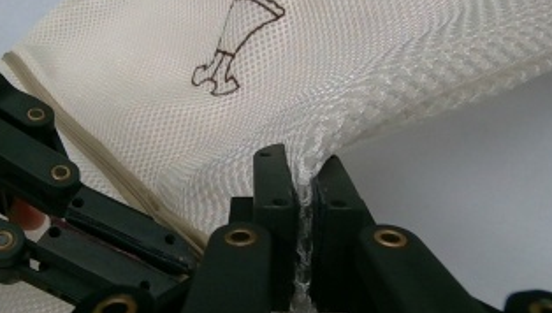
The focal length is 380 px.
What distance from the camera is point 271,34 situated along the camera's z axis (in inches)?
9.61

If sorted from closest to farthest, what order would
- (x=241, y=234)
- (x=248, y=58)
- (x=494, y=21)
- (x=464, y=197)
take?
1. (x=241, y=234)
2. (x=494, y=21)
3. (x=464, y=197)
4. (x=248, y=58)

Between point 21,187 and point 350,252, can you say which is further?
point 21,187

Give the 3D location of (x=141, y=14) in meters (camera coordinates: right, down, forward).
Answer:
(-0.114, -0.120, 0.319)

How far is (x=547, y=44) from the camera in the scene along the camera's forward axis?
5.11 inches

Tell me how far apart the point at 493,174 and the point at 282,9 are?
0.156 metres

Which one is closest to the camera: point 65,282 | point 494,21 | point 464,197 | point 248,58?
point 65,282

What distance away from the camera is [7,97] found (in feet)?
0.401

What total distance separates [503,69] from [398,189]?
0.084 metres

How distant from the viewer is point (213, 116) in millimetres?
238

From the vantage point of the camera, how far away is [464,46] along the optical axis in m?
0.126

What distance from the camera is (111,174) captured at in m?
0.232

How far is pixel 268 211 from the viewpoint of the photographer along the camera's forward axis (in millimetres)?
80

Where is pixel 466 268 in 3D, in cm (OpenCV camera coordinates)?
(8.4, 4.9, 17.0)

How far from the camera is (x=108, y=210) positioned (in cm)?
11.7

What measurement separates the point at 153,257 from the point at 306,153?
5.6 cm

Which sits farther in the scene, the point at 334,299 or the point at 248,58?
the point at 248,58

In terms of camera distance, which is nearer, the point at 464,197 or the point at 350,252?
the point at 350,252

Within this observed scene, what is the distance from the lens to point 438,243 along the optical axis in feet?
0.586

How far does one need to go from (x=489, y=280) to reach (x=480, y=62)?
97mm

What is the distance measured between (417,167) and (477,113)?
0.050 metres

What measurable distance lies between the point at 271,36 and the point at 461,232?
0.157 m

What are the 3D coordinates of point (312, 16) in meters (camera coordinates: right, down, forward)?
(0.022, -0.087, 0.240)
